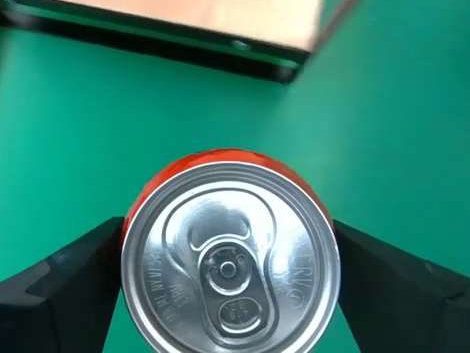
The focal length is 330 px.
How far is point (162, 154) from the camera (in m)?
0.205
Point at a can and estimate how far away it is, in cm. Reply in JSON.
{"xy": [230, 267], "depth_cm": 8.2}
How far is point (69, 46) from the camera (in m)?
0.210
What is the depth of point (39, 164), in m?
0.208
